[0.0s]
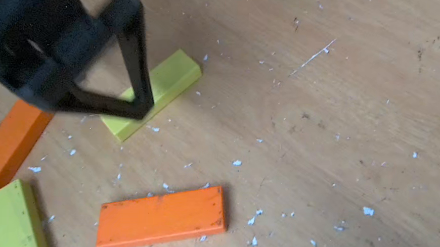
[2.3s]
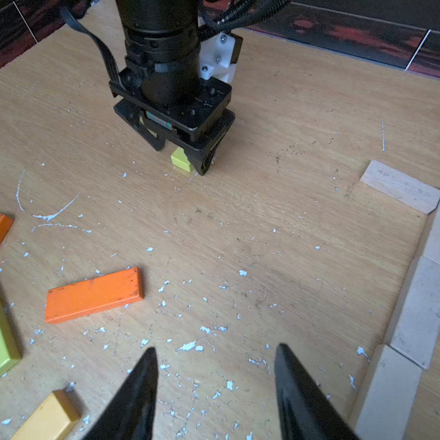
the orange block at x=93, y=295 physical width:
3.1 cm.
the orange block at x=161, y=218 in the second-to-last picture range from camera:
23.9 cm.
